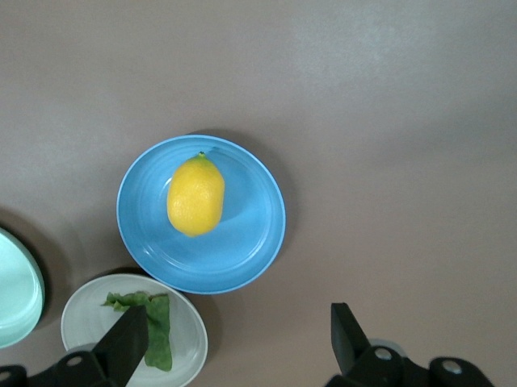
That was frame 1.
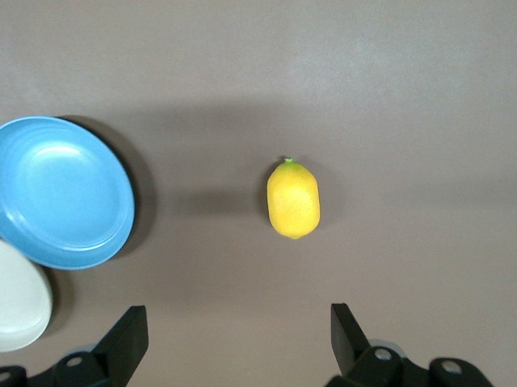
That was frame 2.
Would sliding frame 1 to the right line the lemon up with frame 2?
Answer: yes
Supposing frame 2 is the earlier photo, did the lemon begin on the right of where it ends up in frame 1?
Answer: yes
